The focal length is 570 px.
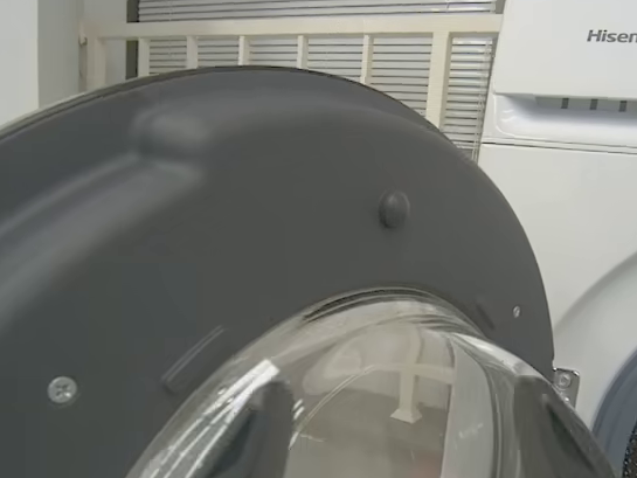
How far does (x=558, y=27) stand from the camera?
44.6 centimetres

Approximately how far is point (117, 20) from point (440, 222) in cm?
183.7

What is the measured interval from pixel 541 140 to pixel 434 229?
0.743 feet

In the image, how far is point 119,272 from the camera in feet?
0.57

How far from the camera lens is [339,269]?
22.3 cm

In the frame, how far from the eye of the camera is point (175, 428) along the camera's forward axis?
0.598 ft

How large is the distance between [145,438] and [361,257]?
0.10 metres

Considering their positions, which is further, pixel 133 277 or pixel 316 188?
pixel 316 188

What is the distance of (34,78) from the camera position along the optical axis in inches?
55.08

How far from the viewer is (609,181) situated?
41.4 centimetres

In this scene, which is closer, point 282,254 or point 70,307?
point 70,307

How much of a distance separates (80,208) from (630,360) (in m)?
0.41

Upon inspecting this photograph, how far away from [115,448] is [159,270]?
0.05 m

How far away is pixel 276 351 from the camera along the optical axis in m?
0.20

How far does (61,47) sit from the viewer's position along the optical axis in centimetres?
158.3

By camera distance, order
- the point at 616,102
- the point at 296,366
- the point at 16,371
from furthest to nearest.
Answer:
the point at 616,102 > the point at 296,366 > the point at 16,371

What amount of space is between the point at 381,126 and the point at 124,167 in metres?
0.10

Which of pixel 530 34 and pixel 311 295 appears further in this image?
pixel 530 34

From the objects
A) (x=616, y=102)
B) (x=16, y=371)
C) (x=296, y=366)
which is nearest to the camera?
(x=16, y=371)

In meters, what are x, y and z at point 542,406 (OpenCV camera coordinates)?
(0.034, 0.026, 0.082)

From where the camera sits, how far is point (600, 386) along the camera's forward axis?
42.9 cm

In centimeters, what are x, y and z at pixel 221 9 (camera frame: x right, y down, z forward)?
(-26.4, -64.3, 182.8)

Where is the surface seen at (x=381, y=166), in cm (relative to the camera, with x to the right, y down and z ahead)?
(2.6, -2.8, 23.6)
